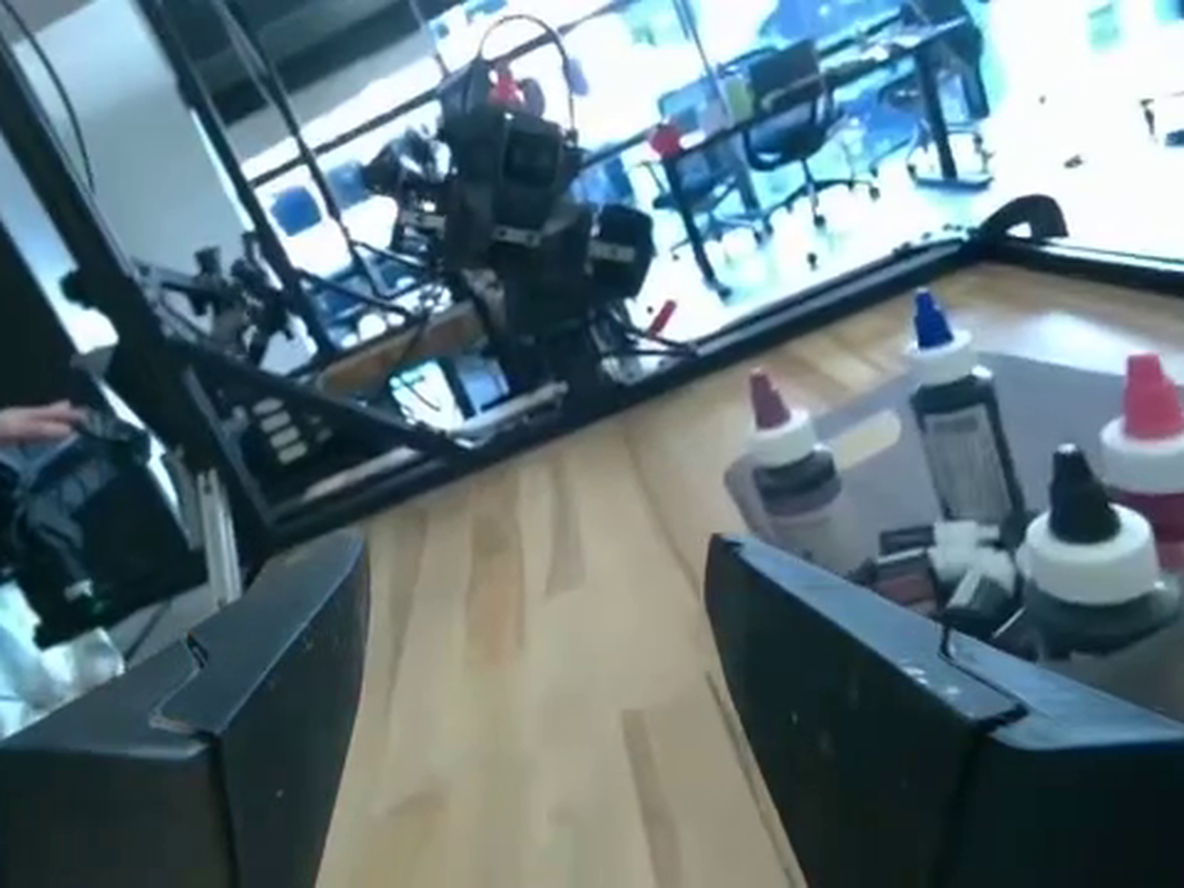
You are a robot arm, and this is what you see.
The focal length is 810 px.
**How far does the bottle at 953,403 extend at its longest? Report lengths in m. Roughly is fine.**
0.11 meters

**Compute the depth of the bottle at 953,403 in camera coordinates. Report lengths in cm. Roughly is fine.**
36 centimeters

